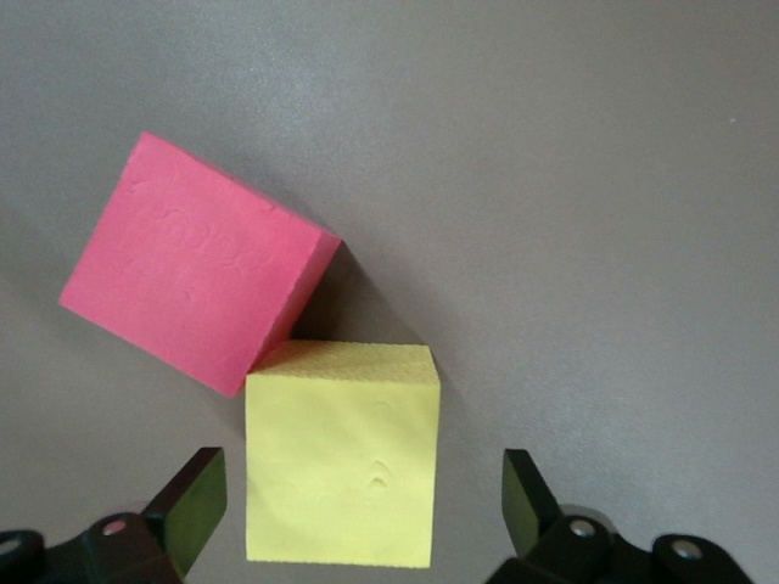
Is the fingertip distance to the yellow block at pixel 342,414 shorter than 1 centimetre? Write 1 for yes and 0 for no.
0
